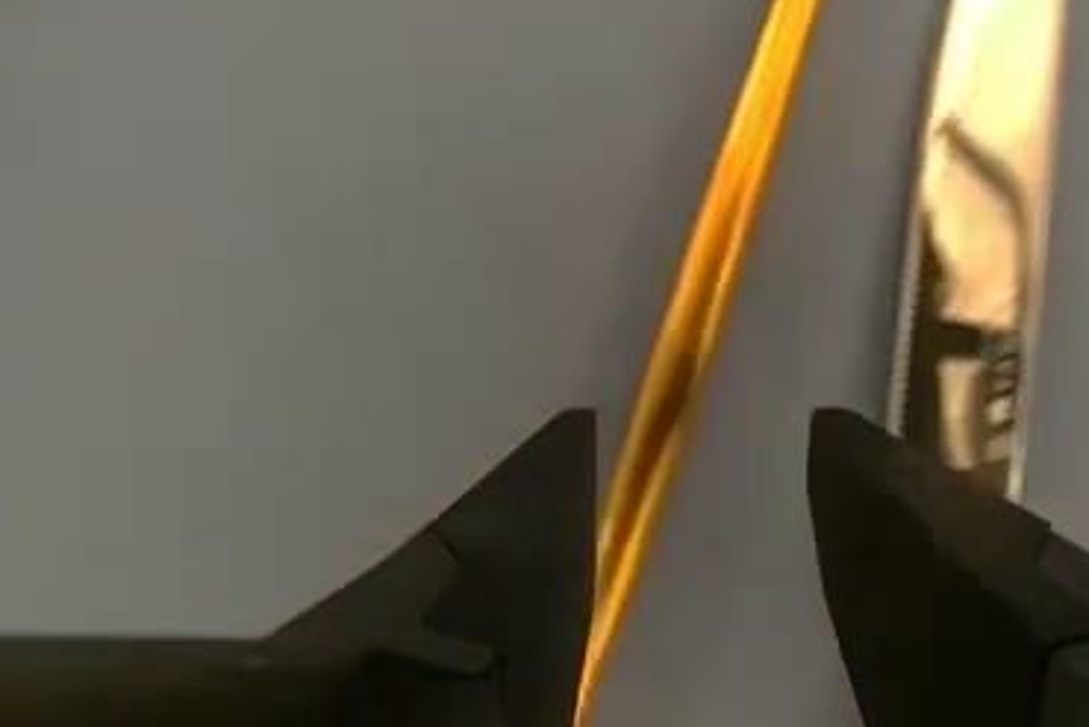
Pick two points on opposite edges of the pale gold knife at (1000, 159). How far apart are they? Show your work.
Real size: about 1.8 cm
Endpoints: (918, 151), (1056, 165)
Apparent size = sqrt((1056 - 918)^2 + (165 - 151)^2) = 139 px
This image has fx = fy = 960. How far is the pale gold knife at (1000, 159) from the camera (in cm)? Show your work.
Distance = focal length * real size / apparent size = 960 * 1.8 / 139 = 12.4 cm
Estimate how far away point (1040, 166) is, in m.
0.119
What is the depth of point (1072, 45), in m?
0.118
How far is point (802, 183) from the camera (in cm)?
12.0
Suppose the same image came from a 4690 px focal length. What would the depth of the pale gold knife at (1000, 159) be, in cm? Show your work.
Distance = focal length * real size / apparent size = 4690 * 1.8 / 139 = 60.7 cm
